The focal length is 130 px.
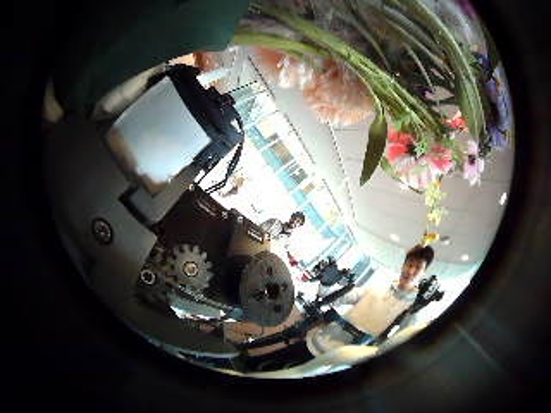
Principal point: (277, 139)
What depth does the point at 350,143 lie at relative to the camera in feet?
6.218

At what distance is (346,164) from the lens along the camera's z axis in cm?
219.7

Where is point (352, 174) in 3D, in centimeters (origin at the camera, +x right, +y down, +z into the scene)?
(139.6, 64.9, 219.4)

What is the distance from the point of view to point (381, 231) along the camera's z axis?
201.2 cm

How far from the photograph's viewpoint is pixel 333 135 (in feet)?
7.022

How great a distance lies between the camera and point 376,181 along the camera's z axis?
1.738 meters

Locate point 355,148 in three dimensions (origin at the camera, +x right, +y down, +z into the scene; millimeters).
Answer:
(1218, 137, 1848)

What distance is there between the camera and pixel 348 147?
196.1 cm

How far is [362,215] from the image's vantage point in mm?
2456

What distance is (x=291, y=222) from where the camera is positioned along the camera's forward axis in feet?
4.580

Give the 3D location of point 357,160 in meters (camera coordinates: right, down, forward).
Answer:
(1.313, 0.344, 1.928)

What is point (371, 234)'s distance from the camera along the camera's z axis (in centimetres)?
242.2
